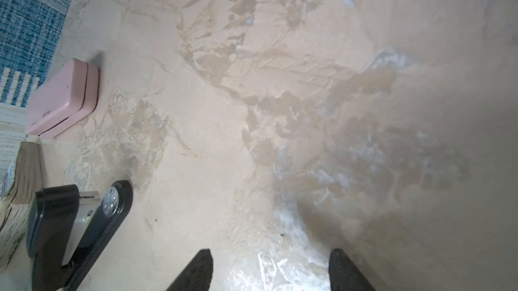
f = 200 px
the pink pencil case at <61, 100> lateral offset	26 centimeters left
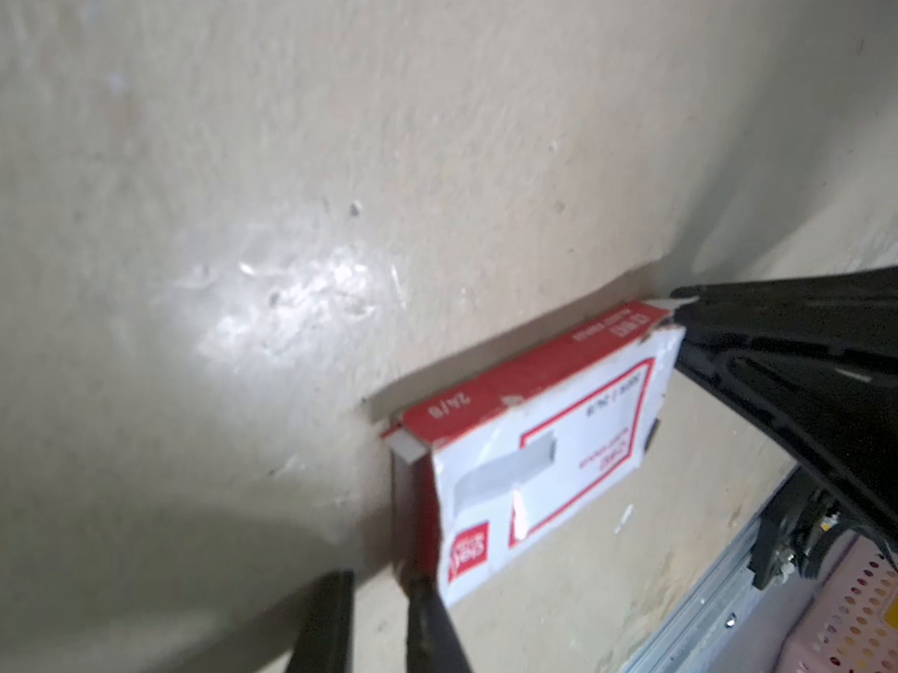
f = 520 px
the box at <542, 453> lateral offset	3 centimeters right
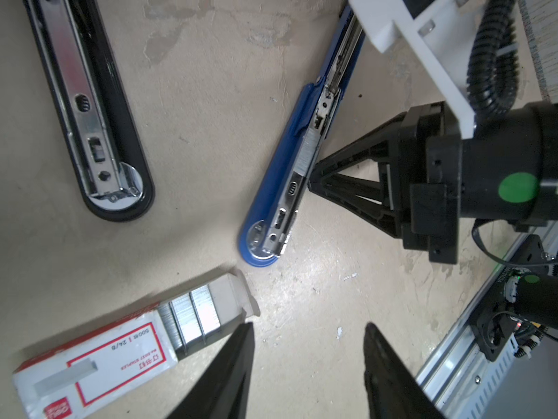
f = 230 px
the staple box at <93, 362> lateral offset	12 centimeters left
